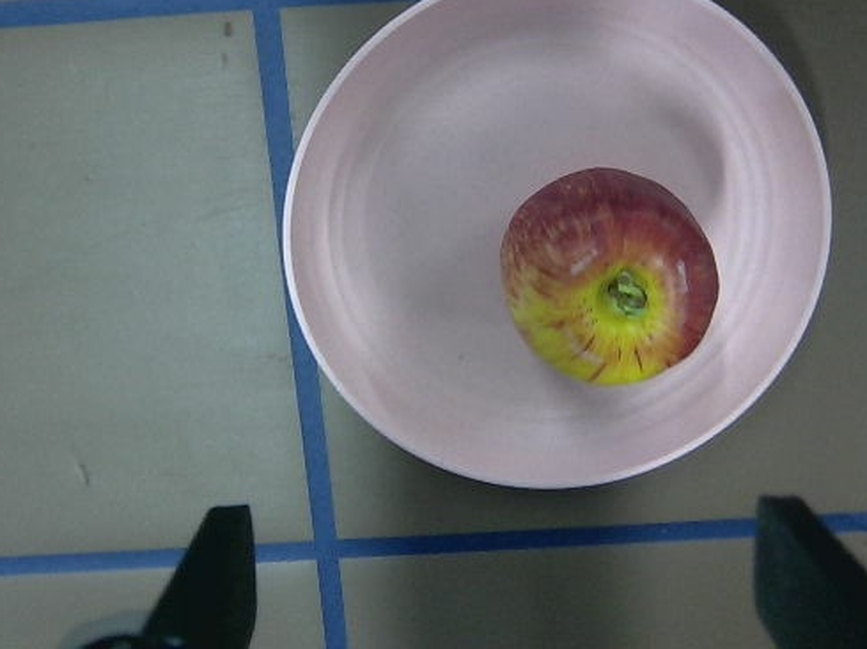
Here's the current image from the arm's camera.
vertical offset, wrist-cam image, gripper line to the red apple
(in meters) Answer in JSON. Positive means down.
Answer: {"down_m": -0.031}
is the flat pink plate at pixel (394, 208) more right than the gripper fingers
Answer in JSON.
Answer: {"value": false}
What's the end-effector-frame vertical offset between the gripper's line and the flat pink plate? (in meters) Answer in JSON. Use signs: + is down.
Answer: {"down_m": -0.048}
teleop check: sideways distance from claw to the red apple? (in meters) Answer in JSON. Use signs: + is right.
Answer: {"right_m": 0.043}
fingertips to the red apple, forward component along the approach axis only? (in meters) Answer in JSON.
Answer: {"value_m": 0.099}
Would the hand remain short of the flat pink plate following a 0.32 metres forward move along its axis? Answer in JSON.
Answer: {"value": false}
